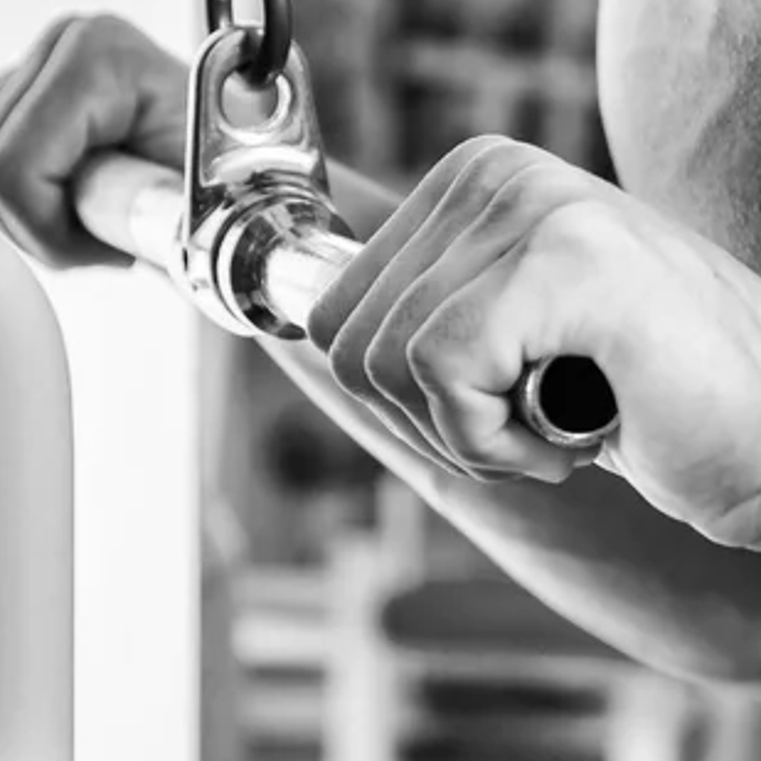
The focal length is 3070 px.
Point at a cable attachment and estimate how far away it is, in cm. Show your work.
Location: (257, 195)
Edges: (240, 28), (269, 333)
Apparent size = √((269 − 240)² + (333 − 28)²) = 306 px
Physical size ≈ 8.4 cm
Distance = focal length × physical size / apparent size = 3070 × 8.4 / 306 = 84.3 cm
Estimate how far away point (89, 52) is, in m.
1.10
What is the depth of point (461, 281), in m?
0.70
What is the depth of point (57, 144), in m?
1.08
